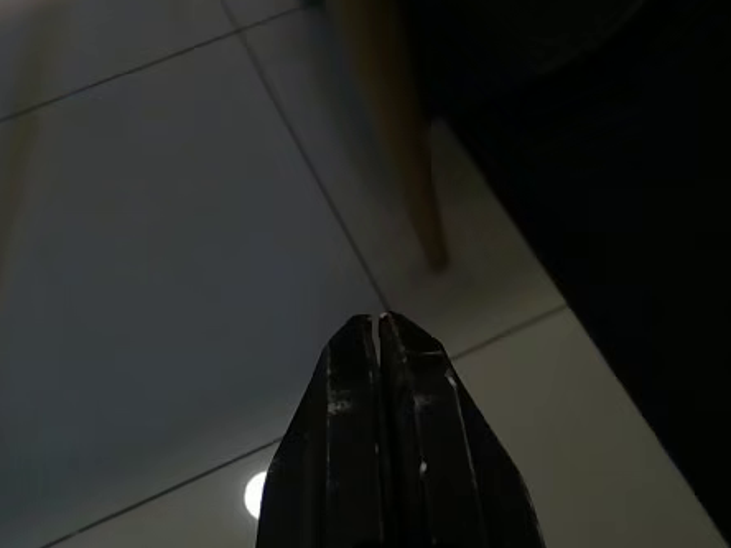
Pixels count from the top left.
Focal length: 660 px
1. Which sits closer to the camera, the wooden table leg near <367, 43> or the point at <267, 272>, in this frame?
the wooden table leg near <367, 43>
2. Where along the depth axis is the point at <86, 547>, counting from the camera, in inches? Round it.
27 in
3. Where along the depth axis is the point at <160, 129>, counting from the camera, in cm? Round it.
85 cm
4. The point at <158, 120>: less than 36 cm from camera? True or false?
false
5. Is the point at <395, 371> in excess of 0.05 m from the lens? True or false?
true
